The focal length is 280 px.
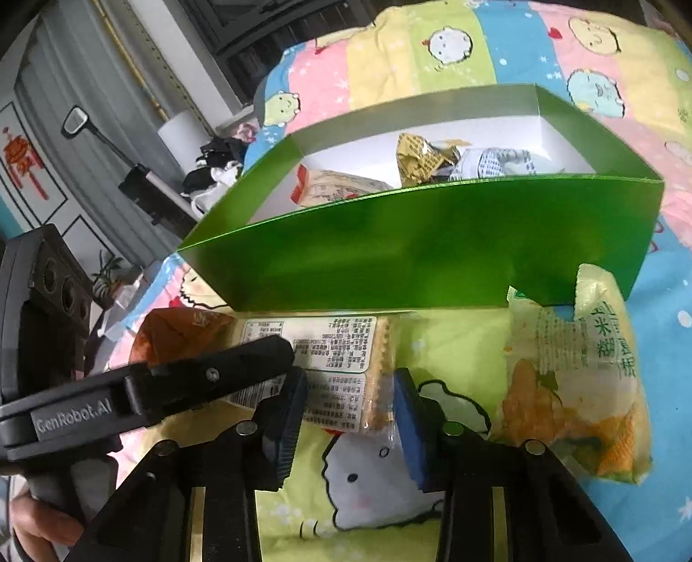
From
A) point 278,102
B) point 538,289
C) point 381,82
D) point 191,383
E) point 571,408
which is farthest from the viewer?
point 278,102

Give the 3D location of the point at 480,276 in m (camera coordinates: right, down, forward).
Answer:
(0.061, -0.003, 0.118)

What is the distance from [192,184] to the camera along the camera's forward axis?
535mm

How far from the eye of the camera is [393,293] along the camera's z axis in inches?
5.74

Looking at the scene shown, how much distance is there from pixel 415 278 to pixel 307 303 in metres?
0.073

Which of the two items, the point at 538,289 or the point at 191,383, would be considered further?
the point at 538,289

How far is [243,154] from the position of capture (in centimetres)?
50.2

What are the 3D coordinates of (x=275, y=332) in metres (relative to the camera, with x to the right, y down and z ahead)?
(-0.038, 0.028, 0.149)

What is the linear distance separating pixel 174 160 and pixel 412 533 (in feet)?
4.930

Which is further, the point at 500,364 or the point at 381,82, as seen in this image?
the point at 381,82

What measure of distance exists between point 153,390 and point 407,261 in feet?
0.362

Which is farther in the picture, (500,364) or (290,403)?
(500,364)

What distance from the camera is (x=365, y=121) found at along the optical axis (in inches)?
10.11

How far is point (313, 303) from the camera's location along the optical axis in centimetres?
17.4

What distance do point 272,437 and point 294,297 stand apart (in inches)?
4.31

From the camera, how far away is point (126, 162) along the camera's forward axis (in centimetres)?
90.6

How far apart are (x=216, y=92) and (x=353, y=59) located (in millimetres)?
916

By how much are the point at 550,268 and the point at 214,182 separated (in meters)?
0.624

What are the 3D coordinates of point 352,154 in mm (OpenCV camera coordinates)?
(7, -140, 291)

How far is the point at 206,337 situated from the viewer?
0.185 meters

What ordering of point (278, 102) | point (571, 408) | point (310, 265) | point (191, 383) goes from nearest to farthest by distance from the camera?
1. point (571, 408)
2. point (191, 383)
3. point (310, 265)
4. point (278, 102)

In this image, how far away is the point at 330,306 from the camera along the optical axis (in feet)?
0.564

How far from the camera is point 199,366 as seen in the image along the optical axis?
0.090 m
